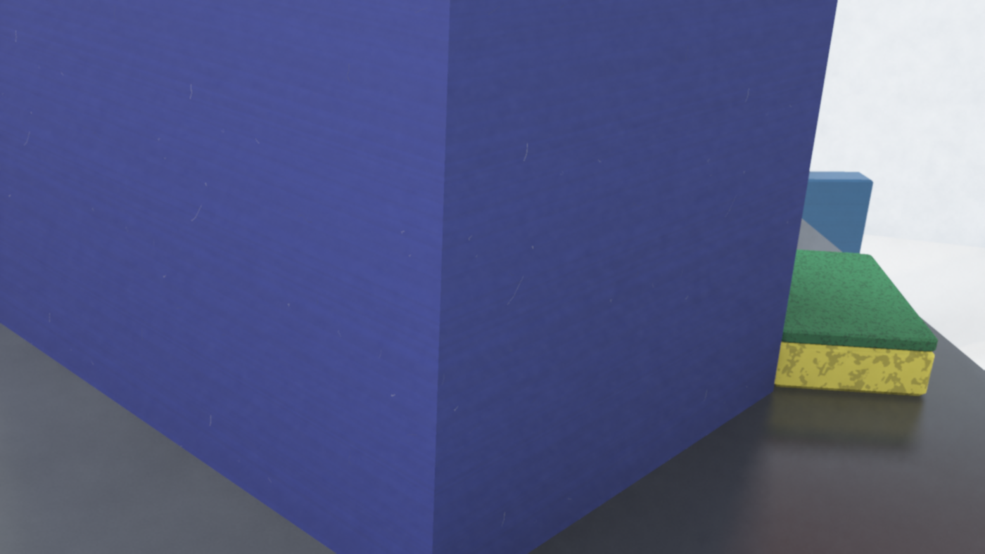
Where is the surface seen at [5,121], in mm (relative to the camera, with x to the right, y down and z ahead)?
(-189, -60, 413)

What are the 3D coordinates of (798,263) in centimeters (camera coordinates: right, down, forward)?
(14.6, -0.7, 50.9)

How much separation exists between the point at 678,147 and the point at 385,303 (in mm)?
110

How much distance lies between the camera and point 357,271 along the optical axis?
287 millimetres

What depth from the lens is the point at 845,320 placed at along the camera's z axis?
1.470 feet

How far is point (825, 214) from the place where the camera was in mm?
2129

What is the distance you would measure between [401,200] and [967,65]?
3045 millimetres

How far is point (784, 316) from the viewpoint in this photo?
0.430 m

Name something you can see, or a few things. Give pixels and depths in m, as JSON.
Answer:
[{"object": "sponge", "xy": [851, 329], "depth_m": 0.440}]

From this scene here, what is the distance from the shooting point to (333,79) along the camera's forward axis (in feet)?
0.898

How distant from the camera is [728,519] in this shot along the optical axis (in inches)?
14.04

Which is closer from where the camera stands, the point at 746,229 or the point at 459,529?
the point at 459,529

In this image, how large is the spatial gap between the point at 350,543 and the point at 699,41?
0.608ft

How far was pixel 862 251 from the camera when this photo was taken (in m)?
3.036

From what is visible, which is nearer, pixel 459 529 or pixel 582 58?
pixel 582 58

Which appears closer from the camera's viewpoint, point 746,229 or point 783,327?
point 746,229

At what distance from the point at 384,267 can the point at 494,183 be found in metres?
0.037

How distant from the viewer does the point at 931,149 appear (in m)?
3.046
